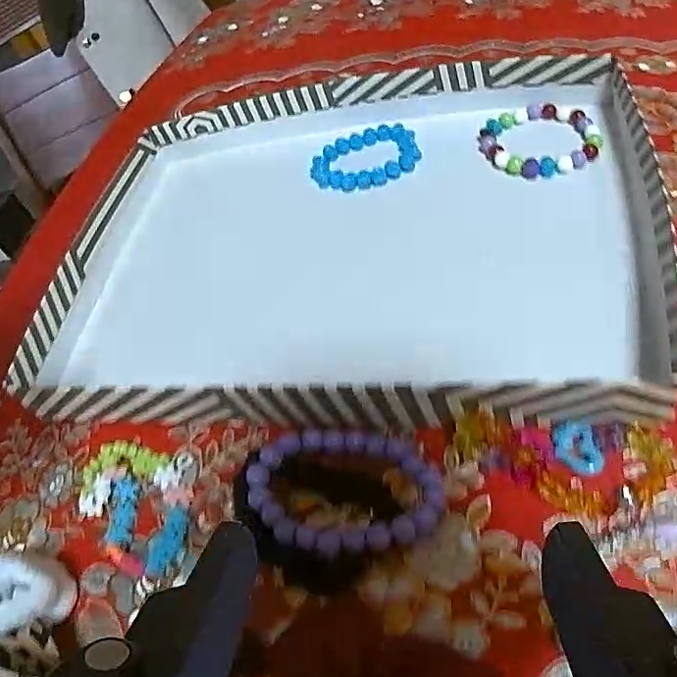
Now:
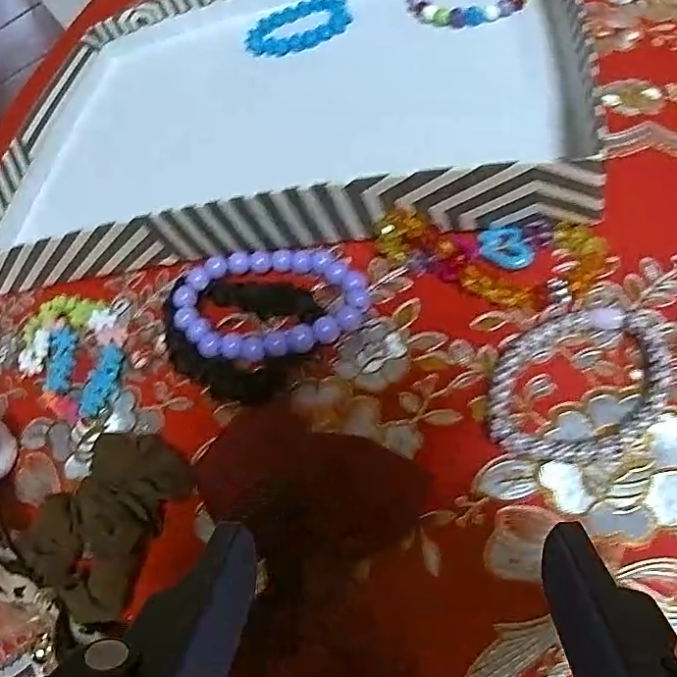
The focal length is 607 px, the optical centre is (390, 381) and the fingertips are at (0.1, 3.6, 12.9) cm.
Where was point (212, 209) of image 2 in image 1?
[289, 392]
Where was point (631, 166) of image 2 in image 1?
out of view
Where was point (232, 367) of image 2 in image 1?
[307, 558]
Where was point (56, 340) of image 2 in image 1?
[117, 489]
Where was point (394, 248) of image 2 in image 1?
[470, 444]
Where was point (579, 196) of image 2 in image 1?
[656, 407]
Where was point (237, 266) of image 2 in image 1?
[311, 444]
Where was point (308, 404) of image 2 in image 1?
[382, 599]
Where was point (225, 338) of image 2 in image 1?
[300, 526]
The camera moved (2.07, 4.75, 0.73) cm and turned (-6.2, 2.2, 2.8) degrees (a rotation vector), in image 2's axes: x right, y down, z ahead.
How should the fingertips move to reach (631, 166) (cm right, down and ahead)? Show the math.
Same point in image 1: out of view, so can't triangulate
Depth ≈ 22.5 cm
Right of the camera ≈ 9.9 cm
Down from the camera ≈ -8.9 cm
Offset = (right, down, depth) - fingertips = (9.9, -8.9, 22.5) - (0.1, 3.6, 12.9) = (9.8, -12.5, 9.6) cm
Is that point where the fingertips would close? no
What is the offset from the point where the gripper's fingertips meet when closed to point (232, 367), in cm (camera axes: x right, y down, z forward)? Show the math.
Same point in image 1: (307, 558)
Lens distortion: small
Corrected for the turn = (307, 558) rotated by (6.2, -2.2, -2.8) degrees = (293, 494)
Parallax in y = 494 - 367 = 127 px
Pixels from centre = 494 - 381 = 113 px
Depth = (focal length × move down - pixels from centre × move ahead) / parallax = (607 × 4.75 - 113 × 0.73) / 127 = (2883.25 - 82.49) / 127 = 2800.76 / 127 = 22.1 cm
Right of the camera ≈ -5.9 cm
Down from the camera ≈ -0.5 cm
Offset = (right, down, depth) - fingertips = (-5.9, -0.5, 22.1) - (0.1, 3.6, 12.9) = (-6.0, -4.1, 9.2) cm
Is that point where the fingertips would close? no
